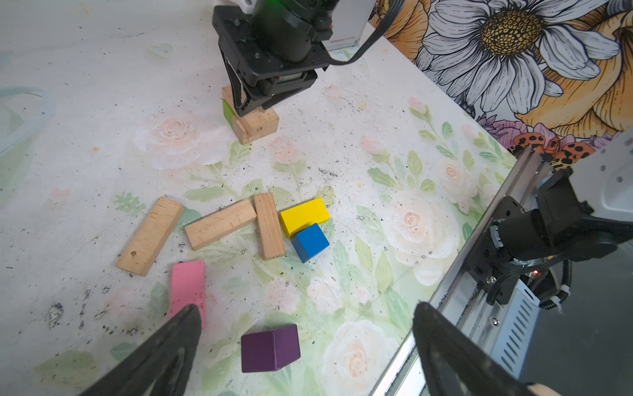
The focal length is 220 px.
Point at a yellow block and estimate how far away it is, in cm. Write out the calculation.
Location: (311, 213)
Opposite edges: (282, 226), (325, 206)
Span in the image = √((325 − 282)² + (226 − 206)²) = 47 px
Real span ≈ 6.3 cm
Distance from the camera = focal length × real span / span in the image = 220 × 6.3 / 47 = 29.5 cm
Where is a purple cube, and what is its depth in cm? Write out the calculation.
Location: (269, 348)
Opposite edges: (241, 356), (299, 344)
Span in the image = √((299 − 241)² + (356 − 344)²) = 59 px
Real span ≈ 5.6 cm
Distance from the camera = focal length × real span / span in the image = 220 × 5.6 / 59 = 20.9 cm
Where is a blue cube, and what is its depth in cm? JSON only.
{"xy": [311, 242], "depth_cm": 25.6}
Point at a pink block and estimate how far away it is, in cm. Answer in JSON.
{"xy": [188, 282], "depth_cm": 22.0}
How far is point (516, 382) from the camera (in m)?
0.059
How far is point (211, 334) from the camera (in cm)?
21.8
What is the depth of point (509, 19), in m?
0.465
